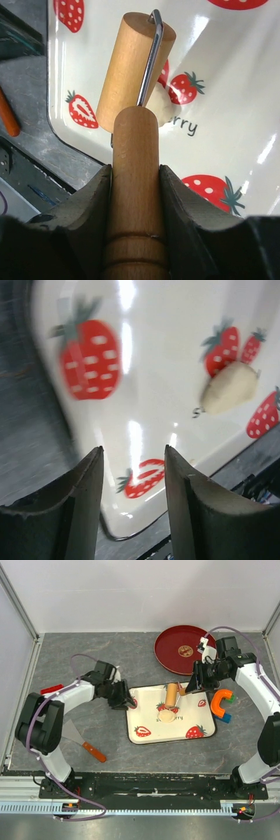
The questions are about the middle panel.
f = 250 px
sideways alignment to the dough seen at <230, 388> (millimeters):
right by 90
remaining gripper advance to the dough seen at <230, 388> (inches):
3.7
